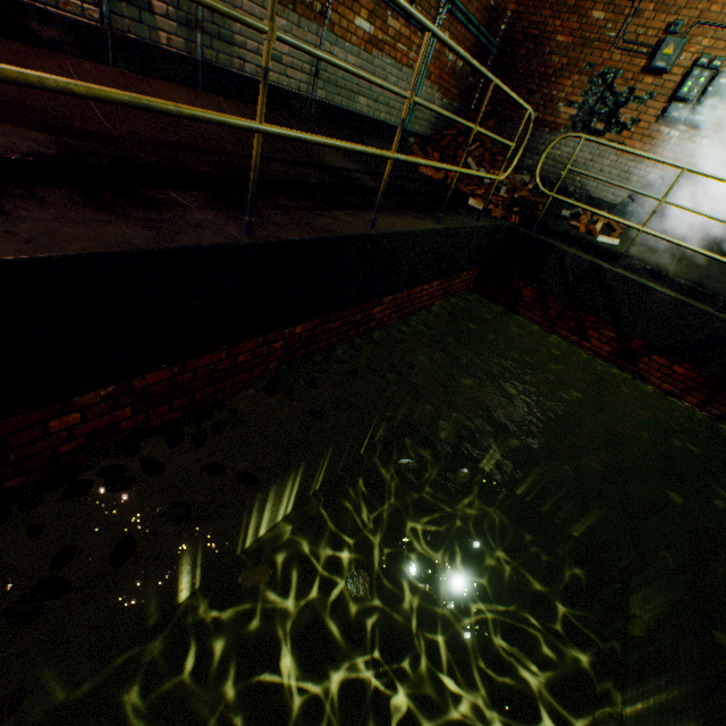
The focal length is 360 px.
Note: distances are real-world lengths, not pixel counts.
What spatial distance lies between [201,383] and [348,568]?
4370 millimetres

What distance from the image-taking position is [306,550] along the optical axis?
538cm

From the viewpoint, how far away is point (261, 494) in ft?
14.0

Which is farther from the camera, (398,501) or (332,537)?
(398,501)

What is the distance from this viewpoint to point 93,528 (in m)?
2.43

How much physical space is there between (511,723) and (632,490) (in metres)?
3.69

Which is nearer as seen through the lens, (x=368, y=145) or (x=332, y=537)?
(x=368, y=145)

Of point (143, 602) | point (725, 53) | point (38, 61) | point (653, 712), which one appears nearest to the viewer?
point (38, 61)

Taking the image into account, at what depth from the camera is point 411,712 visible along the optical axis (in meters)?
4.59

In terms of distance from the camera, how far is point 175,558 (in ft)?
11.6

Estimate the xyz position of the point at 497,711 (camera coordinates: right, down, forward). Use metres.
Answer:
(1.72, 4.46, 4.64)

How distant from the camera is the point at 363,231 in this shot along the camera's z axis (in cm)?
289

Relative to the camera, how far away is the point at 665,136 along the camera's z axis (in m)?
5.92

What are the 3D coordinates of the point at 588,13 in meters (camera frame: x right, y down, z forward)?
(3.73, -5.79, 6.01)

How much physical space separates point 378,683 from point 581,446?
15.1ft

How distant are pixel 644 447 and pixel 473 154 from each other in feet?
19.4

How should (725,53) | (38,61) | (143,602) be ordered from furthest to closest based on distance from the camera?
(725,53) > (143,602) > (38,61)

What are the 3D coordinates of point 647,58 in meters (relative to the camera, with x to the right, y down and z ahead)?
(4.52, -4.84, 5.77)

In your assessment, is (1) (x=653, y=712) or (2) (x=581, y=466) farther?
(2) (x=581, y=466)

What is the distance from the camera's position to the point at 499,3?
20.7 ft

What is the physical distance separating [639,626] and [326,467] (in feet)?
13.5

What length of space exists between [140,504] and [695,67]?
29.4ft

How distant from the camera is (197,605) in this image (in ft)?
13.7
